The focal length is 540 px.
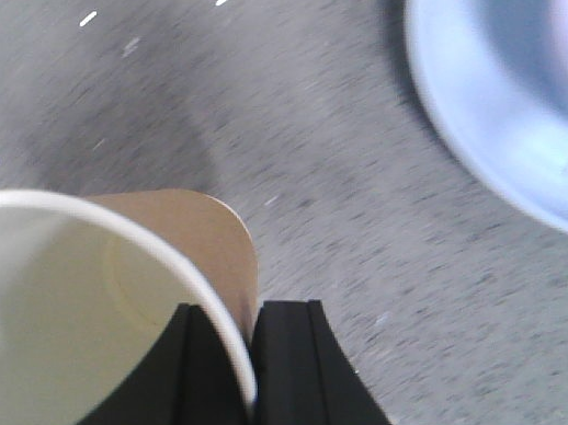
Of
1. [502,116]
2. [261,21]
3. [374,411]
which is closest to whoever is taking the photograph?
[374,411]

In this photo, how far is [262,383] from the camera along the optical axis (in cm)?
8.2

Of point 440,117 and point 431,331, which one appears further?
point 431,331

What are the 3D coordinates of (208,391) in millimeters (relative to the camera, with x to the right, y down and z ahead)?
(-11, 27, 80)

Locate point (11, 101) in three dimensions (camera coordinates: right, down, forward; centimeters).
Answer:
(-15.9, -6.5, 30.7)

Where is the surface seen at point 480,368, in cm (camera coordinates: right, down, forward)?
(9.6, 7.6, 27.4)

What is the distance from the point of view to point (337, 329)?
0.280 m

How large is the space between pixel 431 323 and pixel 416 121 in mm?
104

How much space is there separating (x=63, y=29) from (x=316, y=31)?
148 mm

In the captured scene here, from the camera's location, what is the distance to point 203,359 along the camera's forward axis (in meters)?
0.088

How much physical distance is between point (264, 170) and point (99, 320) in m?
0.141

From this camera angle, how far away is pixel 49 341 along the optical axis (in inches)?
6.15

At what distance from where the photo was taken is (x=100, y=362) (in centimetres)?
16.6

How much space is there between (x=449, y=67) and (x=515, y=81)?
35 mm

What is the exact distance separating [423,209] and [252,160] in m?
0.093

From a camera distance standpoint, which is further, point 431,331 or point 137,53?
point 137,53

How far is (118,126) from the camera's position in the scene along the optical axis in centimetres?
30.1

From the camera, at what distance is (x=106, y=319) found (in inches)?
6.95

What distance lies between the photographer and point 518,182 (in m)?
0.257

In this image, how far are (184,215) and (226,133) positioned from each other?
0.524 ft

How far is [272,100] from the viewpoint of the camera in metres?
0.295

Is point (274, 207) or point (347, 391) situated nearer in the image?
point (347, 391)

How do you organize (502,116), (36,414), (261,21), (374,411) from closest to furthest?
(374,411) → (36,414) → (502,116) → (261,21)
